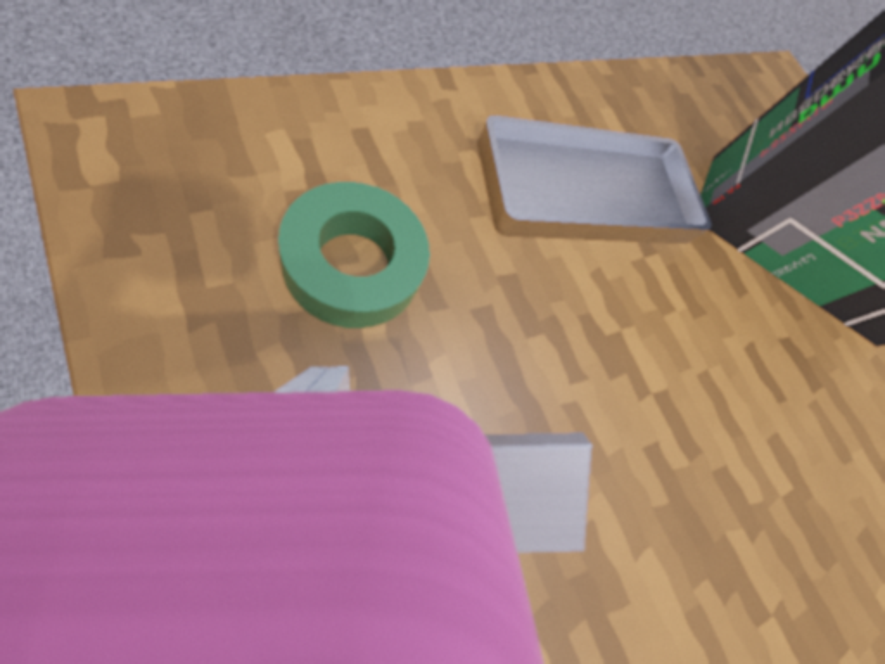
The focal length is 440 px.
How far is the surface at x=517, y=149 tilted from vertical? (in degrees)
89

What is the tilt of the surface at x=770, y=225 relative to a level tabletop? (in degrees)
90

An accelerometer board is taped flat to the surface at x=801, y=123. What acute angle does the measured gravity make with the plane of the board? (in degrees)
0

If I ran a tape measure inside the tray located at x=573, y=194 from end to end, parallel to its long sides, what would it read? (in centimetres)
12.7

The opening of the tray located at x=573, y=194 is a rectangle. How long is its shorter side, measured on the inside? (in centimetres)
6.0

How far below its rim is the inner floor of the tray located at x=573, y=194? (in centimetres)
1.2

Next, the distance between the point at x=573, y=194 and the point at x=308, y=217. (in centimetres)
15.2

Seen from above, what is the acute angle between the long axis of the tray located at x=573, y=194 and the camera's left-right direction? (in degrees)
8

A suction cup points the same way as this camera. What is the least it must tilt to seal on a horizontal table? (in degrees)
27

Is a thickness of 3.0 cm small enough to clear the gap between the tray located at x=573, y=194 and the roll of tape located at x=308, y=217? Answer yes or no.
Yes

